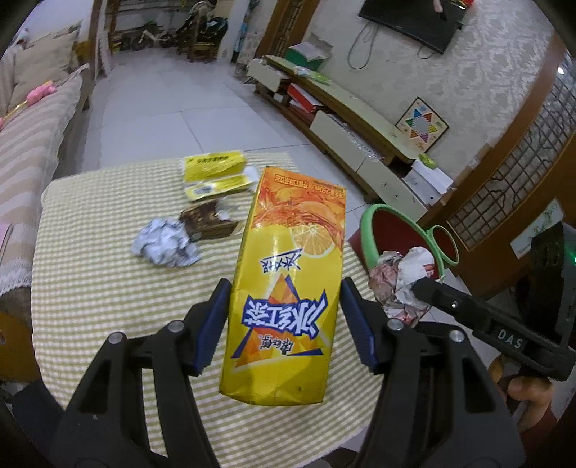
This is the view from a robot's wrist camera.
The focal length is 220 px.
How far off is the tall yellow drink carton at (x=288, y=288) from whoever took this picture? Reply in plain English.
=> From where the picture was taken, the tall yellow drink carton at (x=288, y=288) is about 10.6 centimetres away.
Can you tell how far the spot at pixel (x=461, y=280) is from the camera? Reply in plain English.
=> The spot at pixel (x=461, y=280) is at a depth of 122.7 centimetres.
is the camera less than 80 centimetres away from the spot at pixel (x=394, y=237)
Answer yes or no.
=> yes
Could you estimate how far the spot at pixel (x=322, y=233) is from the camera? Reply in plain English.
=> In camera coordinates, the spot at pixel (x=322, y=233) has a depth of 12.1 centimetres.
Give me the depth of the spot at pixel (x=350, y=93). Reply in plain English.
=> The distance from the camera to the spot at pixel (x=350, y=93) comes out to 148.2 centimetres.
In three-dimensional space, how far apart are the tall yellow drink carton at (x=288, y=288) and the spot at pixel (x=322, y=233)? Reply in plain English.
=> From the tall yellow drink carton at (x=288, y=288) to the spot at pixel (x=322, y=233) it is 3.6 centimetres.
